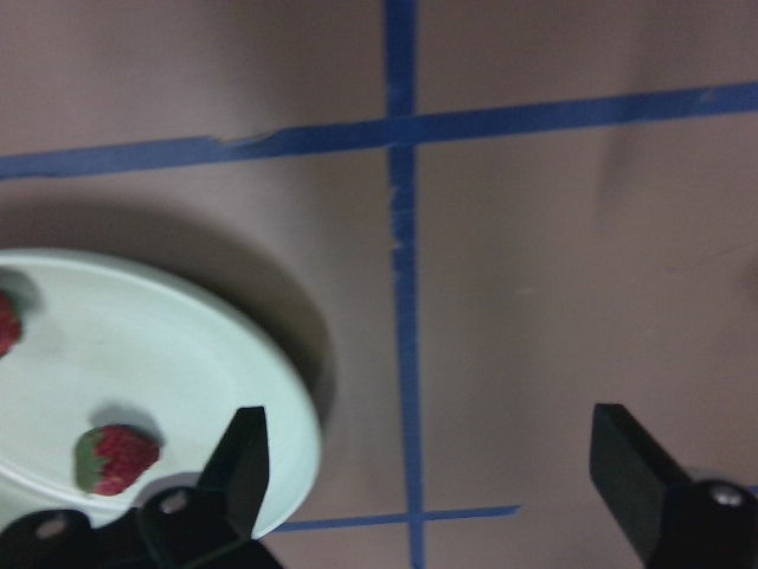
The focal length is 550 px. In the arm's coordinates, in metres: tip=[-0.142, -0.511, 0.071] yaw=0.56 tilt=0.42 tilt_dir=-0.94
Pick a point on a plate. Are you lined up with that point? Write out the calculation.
Plate: pixel (124, 343)
Spot straight below the gripper: (413, 271)
Offset right in the picture ≈ -0.120 m
Offset up in the picture ≈ -0.026 m
Picture right, in the arm's axes = (cos(yaw), sin(yaw)) = (cos(0.56), sin(0.56)) = (0.847, 0.531)
Picture up, in the arm's axes = (-sin(yaw), cos(yaw)) = (-0.531, 0.847)
Move = offset right · picture right + offset up · picture up = -0.120 · (0.847, 0.531) + (-0.026) · (-0.531, 0.847) = (-0.088, -0.086) m
Target = tip + move = (-0.142, -0.511) + (-0.088, -0.086) = (-0.230, -0.597) m
Length of the move = √((-0.088)² + (-0.086)²) = 0.123 m
Lined up (within 0.02 m)? 0.123 ≥ 0.02, so no
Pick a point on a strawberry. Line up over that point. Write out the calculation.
Strawberry: pixel (111, 453)
Spot straight below the gripper: (413, 271)
Offset right in the picture ≈ -0.139 m
Offset up in the picture ≈ -0.083 m
Picture right, in the arm's axes = (cos(yaw), sin(yaw)) = (cos(0.56), sin(0.56)) = (0.847, 0.531)
Picture up, in the arm's axes = (-sin(yaw), cos(yaw)) = (-0.531, 0.847)
Move = offset right · picture right + offset up · picture up = -0.139 · (0.847, 0.531) + (-0.083) · (-0.531, 0.847) = (-0.074, -0.144) m
Target = tip + move = (-0.142, -0.511) + (-0.074, -0.144) = (-0.216, -0.655) m
Length of the move = √((-0.074)² + (-0.144)²) = 0.162 m
Lined up already (within 0.02 m)? 0.162 ≥ 0.02, so no
